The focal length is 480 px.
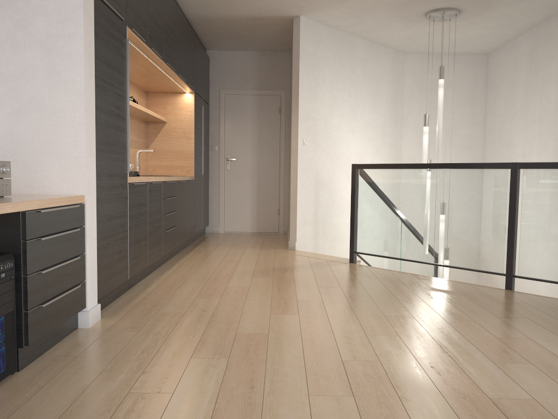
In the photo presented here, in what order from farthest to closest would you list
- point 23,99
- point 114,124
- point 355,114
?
point 355,114 → point 114,124 → point 23,99

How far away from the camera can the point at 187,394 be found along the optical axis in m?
1.92

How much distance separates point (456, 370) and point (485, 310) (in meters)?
1.16

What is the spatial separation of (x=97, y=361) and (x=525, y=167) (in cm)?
325

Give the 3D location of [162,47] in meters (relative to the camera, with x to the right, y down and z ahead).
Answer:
(-1.05, -1.46, 4.35)

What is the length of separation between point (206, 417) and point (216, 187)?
5.67 metres

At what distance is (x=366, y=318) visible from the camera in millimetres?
2993

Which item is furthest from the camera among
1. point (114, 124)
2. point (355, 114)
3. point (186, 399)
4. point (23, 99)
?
point (355, 114)

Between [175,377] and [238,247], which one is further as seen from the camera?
[238,247]

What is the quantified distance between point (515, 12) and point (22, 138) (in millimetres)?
5135

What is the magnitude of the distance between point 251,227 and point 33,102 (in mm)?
4817

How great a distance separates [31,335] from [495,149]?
640 cm

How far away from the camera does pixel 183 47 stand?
17.2ft

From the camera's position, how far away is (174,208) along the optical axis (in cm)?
491

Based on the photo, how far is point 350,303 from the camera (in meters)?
3.34

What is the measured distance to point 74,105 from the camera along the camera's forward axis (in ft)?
8.70

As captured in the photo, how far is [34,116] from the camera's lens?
8.72 ft

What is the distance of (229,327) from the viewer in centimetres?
277

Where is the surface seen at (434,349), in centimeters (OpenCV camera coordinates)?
(79, 71, 247)

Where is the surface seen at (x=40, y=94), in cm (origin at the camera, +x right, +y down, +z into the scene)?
(-131, -63, 265)

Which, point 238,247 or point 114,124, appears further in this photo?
point 238,247

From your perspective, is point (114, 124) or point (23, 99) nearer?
point (23, 99)

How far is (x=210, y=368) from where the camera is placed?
7.16ft
